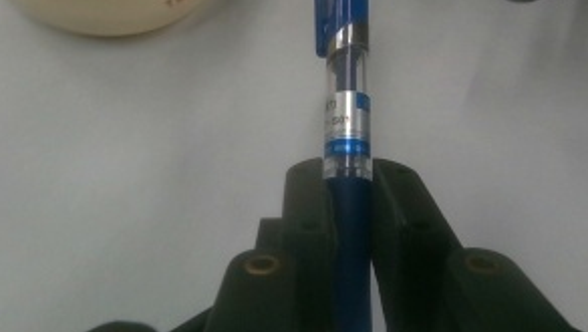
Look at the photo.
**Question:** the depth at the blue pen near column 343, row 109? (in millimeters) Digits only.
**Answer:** 93

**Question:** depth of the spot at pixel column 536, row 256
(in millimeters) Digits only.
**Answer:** 177

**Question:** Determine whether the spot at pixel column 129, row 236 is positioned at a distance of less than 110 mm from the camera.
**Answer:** no

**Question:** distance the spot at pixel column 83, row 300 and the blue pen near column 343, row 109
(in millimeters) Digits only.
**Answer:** 116

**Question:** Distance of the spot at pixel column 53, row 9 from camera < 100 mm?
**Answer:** no

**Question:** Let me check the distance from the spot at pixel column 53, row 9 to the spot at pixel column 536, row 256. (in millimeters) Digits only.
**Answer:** 215

